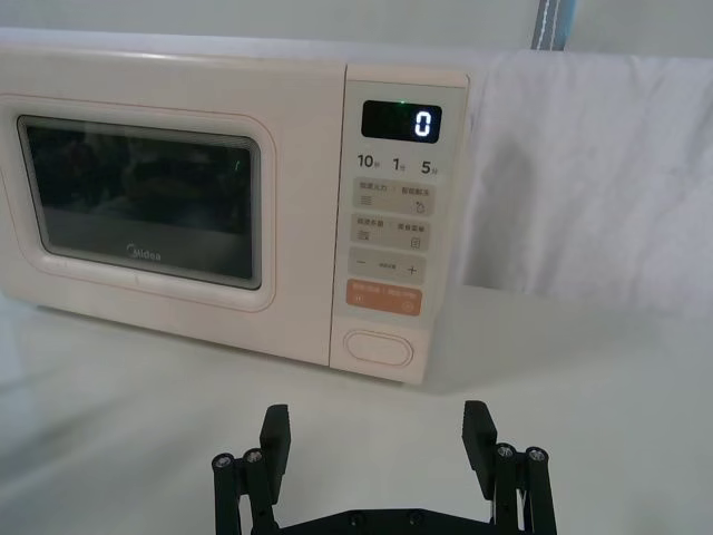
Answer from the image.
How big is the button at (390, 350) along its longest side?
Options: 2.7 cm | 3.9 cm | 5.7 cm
5.7 cm
